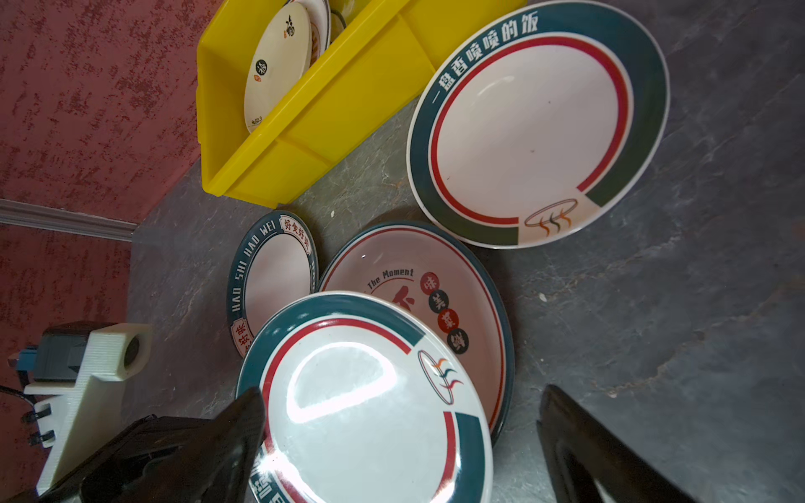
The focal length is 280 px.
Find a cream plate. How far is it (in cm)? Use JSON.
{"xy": [403, 263], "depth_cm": 25.4}
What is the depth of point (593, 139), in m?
0.19
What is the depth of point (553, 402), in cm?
8.8
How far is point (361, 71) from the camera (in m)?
0.24
